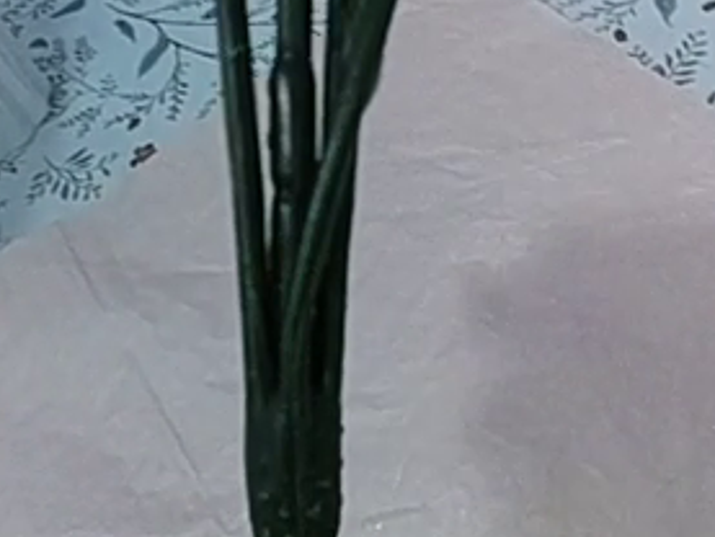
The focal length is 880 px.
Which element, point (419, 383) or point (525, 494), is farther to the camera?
point (419, 383)

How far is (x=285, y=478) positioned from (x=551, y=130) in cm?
33.3

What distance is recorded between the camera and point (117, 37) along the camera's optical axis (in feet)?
1.839

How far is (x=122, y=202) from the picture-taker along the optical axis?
17.95 inches

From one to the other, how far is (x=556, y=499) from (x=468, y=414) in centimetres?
4.8

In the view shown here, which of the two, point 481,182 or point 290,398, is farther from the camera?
point 481,182

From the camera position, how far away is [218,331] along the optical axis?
1.238ft

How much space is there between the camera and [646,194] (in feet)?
1.150

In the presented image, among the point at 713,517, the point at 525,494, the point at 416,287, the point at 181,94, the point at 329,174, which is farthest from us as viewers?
the point at 181,94

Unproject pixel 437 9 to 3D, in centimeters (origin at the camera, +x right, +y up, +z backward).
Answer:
(4.5, 14.0, -46.4)

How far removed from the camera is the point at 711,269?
32.0 centimetres

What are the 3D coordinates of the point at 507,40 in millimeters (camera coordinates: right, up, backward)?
(77, 115, -432)

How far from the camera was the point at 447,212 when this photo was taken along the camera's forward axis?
379mm

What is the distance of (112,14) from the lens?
58.2 cm

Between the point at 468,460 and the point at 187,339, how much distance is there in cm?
14.0

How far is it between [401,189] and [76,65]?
28.0 centimetres

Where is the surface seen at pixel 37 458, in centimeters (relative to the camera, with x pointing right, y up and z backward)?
(-14.1, -8.6, -36.9)

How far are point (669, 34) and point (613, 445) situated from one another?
0.212 meters

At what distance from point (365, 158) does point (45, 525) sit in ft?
0.725

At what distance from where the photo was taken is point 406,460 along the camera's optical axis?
317mm

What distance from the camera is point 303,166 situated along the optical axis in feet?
0.250

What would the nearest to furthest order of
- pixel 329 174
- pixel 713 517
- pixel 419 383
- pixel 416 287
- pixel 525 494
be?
1. pixel 329 174
2. pixel 713 517
3. pixel 525 494
4. pixel 419 383
5. pixel 416 287

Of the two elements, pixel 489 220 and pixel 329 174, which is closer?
pixel 329 174
